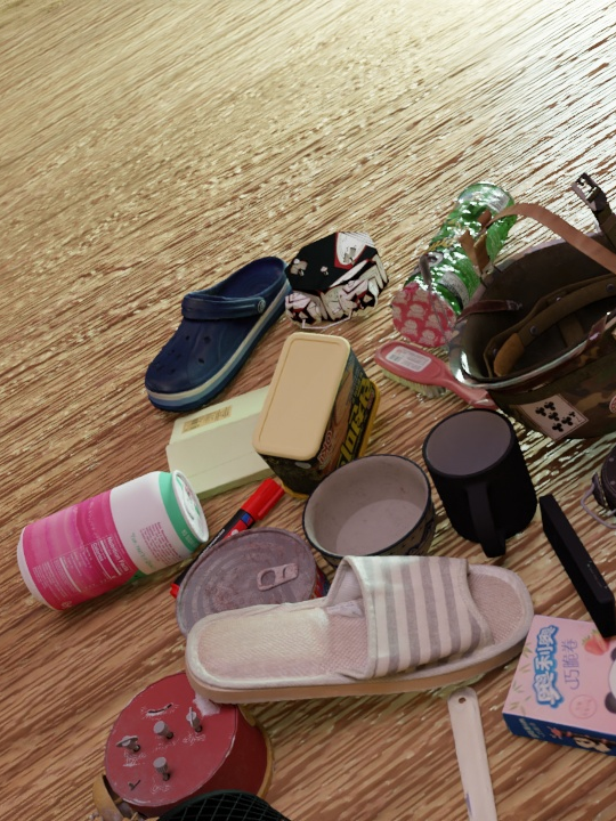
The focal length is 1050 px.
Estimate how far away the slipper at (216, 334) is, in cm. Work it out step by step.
Opposite edges: (272, 256), (158, 409)
Physical size across the line of sight ~ 21.9 cm
Size in pixels = sqrt((272 - 158)**2 + (409 - 256)**2) = 191 px
Distance = focal length * physical size / size in pixels = 1050 * 21.9 / 191 = 120.4 cm
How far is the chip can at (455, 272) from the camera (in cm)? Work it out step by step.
Opposite edges: (499, 186), (408, 341)
Physical size across the line of sight ~ 19.0 cm
Size in pixels = sqrt((499 - 408)**2 + (341 - 186)**2) = 180 px
Distance = focal length * physical size / size in pixels = 1050 * 19.0 / 180 = 110.8 cm
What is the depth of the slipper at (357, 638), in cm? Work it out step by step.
Opposite edges: (186, 638), (533, 614)
Physical size across the line of sight ~ 26.7 cm
Size in pixels = sqrt((533 - 186)**2 + (638 - 614)**2) = 348 px
Distance = focal length * physical size / size in pixels = 1050 * 26.7 / 348 = 80.6 cm
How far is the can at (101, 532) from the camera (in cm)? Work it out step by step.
Opposite edges: (21, 576), (200, 503)
Physical size across the line of sight ~ 18.3 cm
Size in pixels = sqrt((200 - 21)**2 + (576 - 503)**2) = 193 px
Distance = focal length * physical size / size in pixels = 1050 * 18.3 / 193 = 99.6 cm
